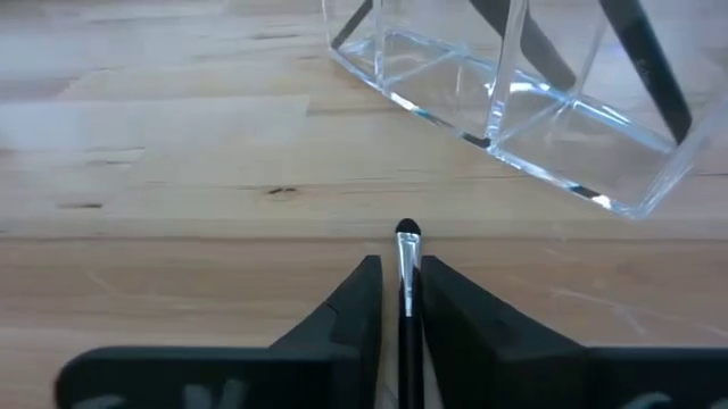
What's the distance from my viewpoint to the handle at (405, 298)?
Answer:
Around 0.104 metres.
How far is the spot at pixel (570, 269) from where the picture was taken?
Answer:
0.119 metres or so.
Tell me the distance from the viewpoint to the spot at pixel (559, 224).
Answer:
0.130 metres.
depth of the spot at pixel (577, 269)
Answer:
The spot at pixel (577, 269) sits about 0.119 metres away.
Report the depth difference of the spot at pixel (276, 161) with respect to the spot at pixel (603, 260).
Answer:
By about 0.040 metres.
distance camera the spot at pixel (576, 258)
Answer:
About 0.121 metres.
